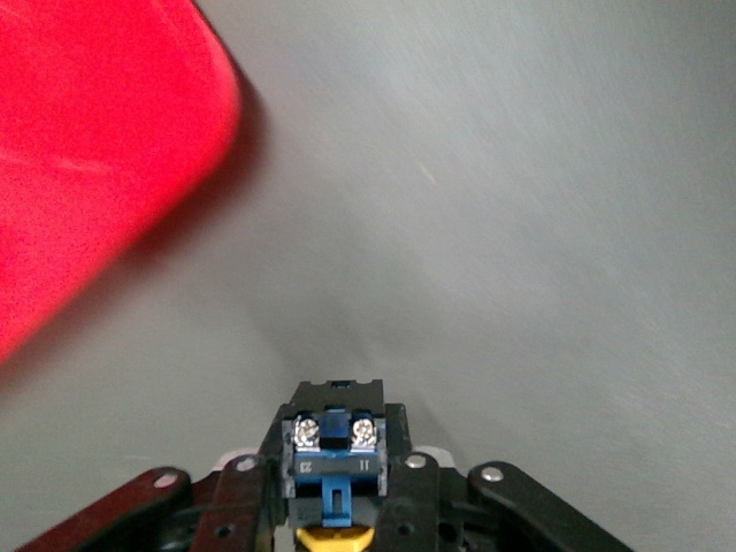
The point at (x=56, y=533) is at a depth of 9.2 centimetres.
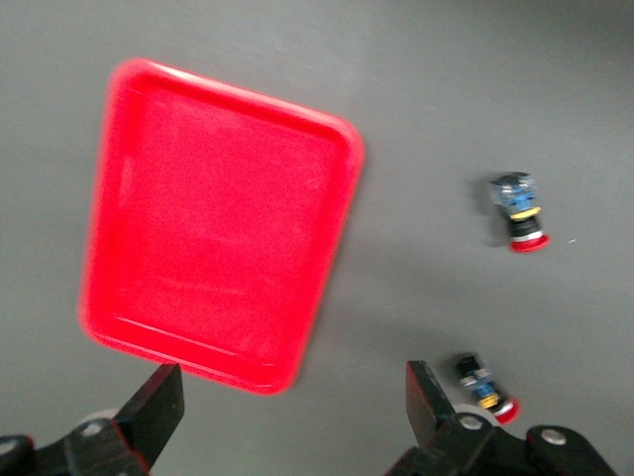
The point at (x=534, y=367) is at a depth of 45.3 centimetres.
